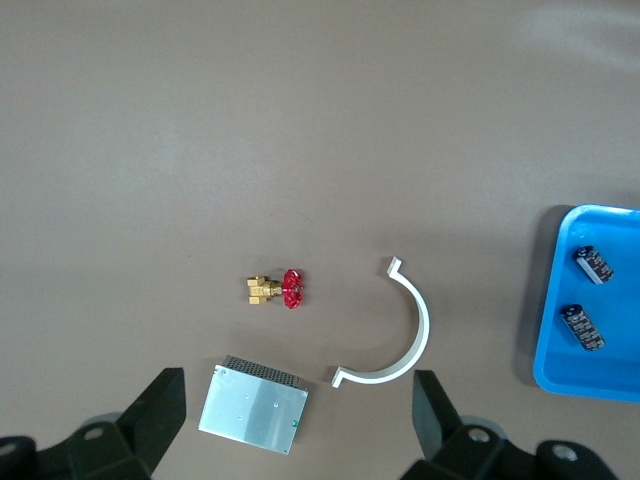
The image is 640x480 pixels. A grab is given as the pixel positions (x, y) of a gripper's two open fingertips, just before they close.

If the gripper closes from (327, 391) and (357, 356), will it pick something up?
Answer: Yes

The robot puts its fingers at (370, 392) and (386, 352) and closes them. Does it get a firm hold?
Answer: Yes

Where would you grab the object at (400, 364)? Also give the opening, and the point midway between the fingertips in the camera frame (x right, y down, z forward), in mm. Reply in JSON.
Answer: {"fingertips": [[406, 331], [431, 339]], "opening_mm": 36, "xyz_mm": [134, 128, 543]}

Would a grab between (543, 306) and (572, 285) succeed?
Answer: No

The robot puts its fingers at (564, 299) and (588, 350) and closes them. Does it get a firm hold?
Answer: Yes

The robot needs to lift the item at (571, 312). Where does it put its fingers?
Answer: [[563, 346], [586, 302]]

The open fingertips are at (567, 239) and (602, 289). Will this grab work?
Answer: Yes

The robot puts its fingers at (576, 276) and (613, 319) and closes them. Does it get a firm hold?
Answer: No

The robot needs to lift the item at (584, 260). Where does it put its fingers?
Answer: [[583, 238], [587, 288]]

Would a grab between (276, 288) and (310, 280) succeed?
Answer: Yes

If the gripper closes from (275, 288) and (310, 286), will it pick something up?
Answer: Yes

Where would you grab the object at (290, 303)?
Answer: [[276, 287], [308, 285]]

